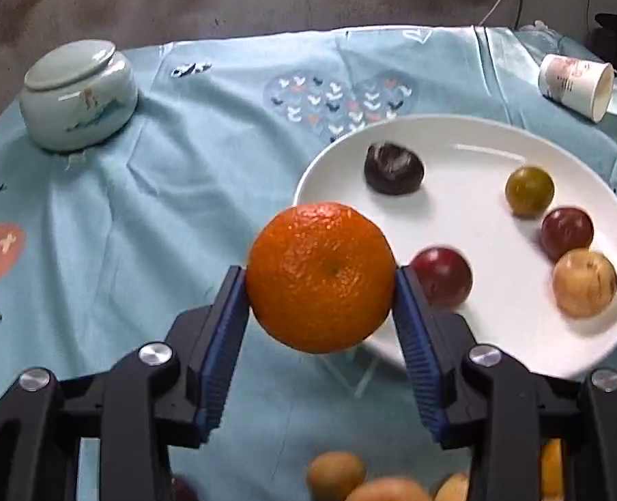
Query: From the camera, how far is the spot at x=166, y=35, in millimeters? Leave out the unit.
Result: 926
Query: Estimate the camera's range to the spot at x=220, y=113. Report lengths in millimeters. Leave out the unit.
Result: 411
Query: Estimate depth: the spot at x=142, y=392. Report lengths in millimeters. Leave out the unit.
Result: 71
Query: What's the camera depth reading for the spot at x=312, y=432, in millimeters? Leave out the unit.
Result: 210
